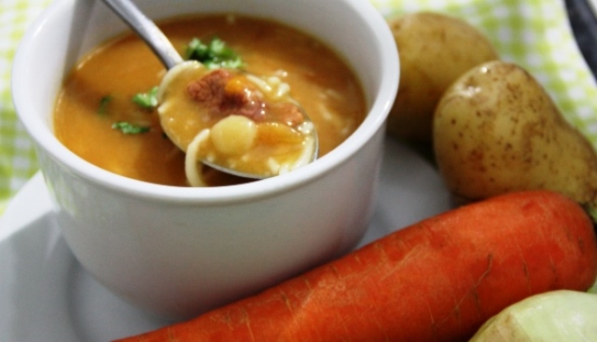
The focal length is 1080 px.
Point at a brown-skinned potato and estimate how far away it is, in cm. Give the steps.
Position in the image: (430, 67)
Endpoints: (399, 137), (452, 17)
Size in the image = √((452 − 399)² + (137 − 17)²) = 131 px
True size ≈ 4.7 cm
Depth = focal length × true size / size in the image = 1080 × 4.7 / 131 = 38.7 cm
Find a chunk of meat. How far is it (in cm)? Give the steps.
Position in the image: (240, 99)
Endpoints: (188, 83), (303, 119)
Size in the image = √((303 − 188)² + (119 − 83)²) = 121 px
True size ≈ 3.7 cm
Depth = focal length × true size / size in the image = 1080 × 3.7 / 121 = 33.0 cm
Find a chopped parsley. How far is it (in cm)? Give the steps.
Position in the image: (213, 54)
Endpoints: (187, 47), (242, 61)
Size in the image = √((242 − 187)² + (61 − 47)²) = 57 px
True size ≈ 1.9 cm
Depth = focal length × true size / size in the image = 1080 × 1.9 / 57 = 36.0 cm
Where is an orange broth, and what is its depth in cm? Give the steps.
Position in the image: (146, 71)
Endpoints: (54, 116), (351, 71)
Size in the image = √((351 − 54)² + (116 − 71)²) = 300 px
True size ≈ 9.8 cm
Depth = focal length × true size / size in the image = 1080 × 9.8 / 300 = 35.3 cm
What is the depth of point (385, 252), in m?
0.34
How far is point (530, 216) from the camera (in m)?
0.34
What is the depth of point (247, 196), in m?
0.29
